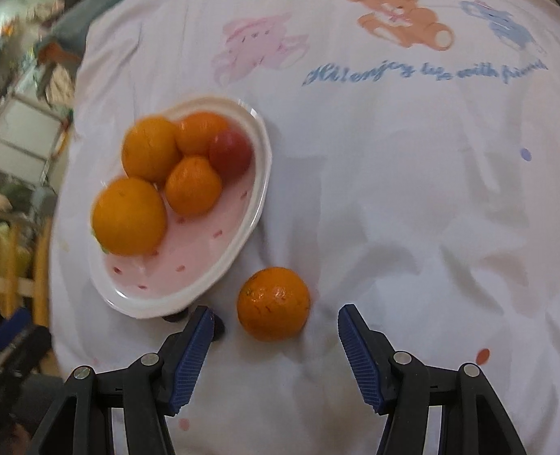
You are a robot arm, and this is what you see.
Between the spot at [180, 131] and the spot at [414, 110], the greater distance from the camera belongs to the spot at [180, 131].
The scene depth at the spot at [124, 84] is 10.8 inches.
The range from the camera to the spot at [86, 332] is 7.2 inches.
The spot at [231, 295] lies at roughly 6.4 inches from the camera.
The distance from the camera to the spot at [281, 421] is 4.5 inches.
The picture puts the spot at [284, 131] at a depth of 6.9 inches.
